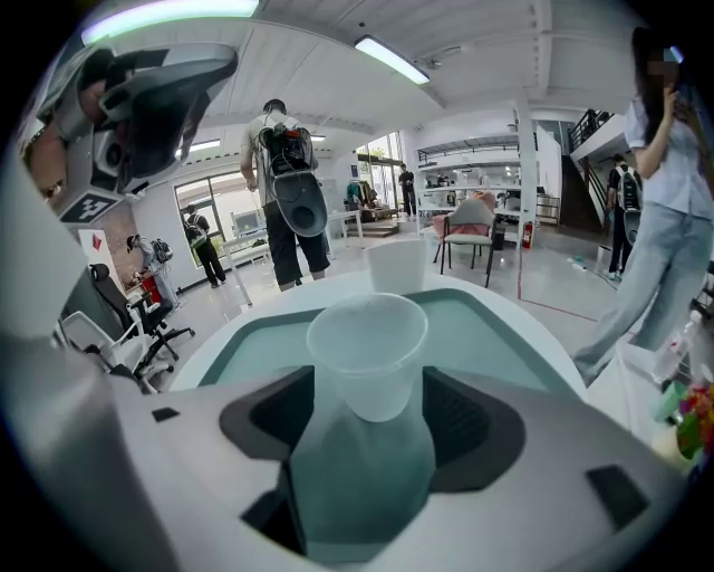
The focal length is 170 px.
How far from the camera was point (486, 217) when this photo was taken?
140.6cm

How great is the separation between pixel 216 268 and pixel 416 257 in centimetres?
394.6

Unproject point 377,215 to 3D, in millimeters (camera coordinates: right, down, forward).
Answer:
(450, -2250, 5236)

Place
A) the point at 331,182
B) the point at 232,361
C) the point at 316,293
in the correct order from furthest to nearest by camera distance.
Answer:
the point at 331,182, the point at 316,293, the point at 232,361

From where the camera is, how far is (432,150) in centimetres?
268.7

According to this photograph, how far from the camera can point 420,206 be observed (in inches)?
125.18

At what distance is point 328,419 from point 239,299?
104.17 inches

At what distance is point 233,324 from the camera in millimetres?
258

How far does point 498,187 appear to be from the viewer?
2.036 m

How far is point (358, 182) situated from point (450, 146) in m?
3.360

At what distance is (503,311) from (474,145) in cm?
380.4

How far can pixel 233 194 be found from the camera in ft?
11.765

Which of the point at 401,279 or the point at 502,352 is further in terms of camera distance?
the point at 401,279

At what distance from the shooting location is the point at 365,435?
0.345 feet

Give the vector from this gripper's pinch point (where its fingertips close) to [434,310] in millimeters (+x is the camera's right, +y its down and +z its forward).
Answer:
(111, -15, 127)

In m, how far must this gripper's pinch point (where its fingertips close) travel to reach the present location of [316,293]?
0.243

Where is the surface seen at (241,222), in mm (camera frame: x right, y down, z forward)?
(-1407, -702, 1617)

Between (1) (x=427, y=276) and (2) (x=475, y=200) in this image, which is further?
(2) (x=475, y=200)

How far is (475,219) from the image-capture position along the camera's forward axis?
152.2 centimetres

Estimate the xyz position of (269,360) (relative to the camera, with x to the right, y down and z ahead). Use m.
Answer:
(-0.121, 0.098, 0.187)

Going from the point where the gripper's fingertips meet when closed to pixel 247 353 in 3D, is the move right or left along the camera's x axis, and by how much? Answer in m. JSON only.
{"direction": "left", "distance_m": 0.154}

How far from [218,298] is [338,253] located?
8.023ft

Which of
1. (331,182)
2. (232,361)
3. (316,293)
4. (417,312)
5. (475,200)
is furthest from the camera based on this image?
(331,182)

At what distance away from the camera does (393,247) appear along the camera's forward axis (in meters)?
0.234

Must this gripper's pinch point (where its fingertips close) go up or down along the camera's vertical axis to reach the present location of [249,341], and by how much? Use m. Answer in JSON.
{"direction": "down", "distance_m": 0.033}

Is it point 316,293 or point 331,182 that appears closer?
point 316,293

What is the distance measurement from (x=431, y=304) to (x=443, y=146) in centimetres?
372.5
